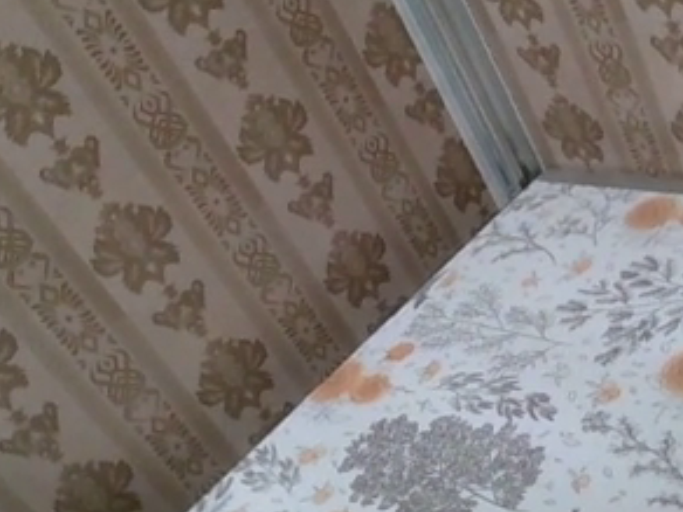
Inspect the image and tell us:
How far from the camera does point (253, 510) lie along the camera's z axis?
0.620 meters

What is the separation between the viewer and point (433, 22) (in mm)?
790

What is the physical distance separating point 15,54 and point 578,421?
442 mm

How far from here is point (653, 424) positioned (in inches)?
19.49

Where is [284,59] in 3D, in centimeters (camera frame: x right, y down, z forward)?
(-4.5, -15.6, 74.2)

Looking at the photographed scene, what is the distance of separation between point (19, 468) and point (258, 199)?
0.883 ft

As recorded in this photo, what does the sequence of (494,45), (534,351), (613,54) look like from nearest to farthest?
(534,351) < (613,54) < (494,45)

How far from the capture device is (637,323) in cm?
57.2

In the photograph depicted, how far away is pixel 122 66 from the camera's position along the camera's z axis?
0.676 metres

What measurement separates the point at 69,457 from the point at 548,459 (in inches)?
14.46

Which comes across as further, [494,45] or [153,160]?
[494,45]

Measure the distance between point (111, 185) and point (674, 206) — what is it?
41.3cm

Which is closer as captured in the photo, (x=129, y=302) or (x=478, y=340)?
(x=478, y=340)

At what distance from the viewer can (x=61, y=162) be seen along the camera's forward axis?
26.09 inches

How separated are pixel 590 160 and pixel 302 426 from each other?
0.348 meters

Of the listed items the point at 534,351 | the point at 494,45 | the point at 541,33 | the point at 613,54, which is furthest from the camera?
the point at 494,45

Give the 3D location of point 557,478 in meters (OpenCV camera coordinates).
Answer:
(0.121, 0.124, 0.500)

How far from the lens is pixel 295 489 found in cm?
61.6

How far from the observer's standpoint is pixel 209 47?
0.708 meters

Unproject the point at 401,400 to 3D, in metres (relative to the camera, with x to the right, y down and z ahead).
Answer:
(0.042, 0.102, 0.636)

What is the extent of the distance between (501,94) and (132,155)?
1.093 feet

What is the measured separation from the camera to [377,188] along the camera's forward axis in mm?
803

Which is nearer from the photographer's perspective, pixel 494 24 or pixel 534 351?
pixel 534 351
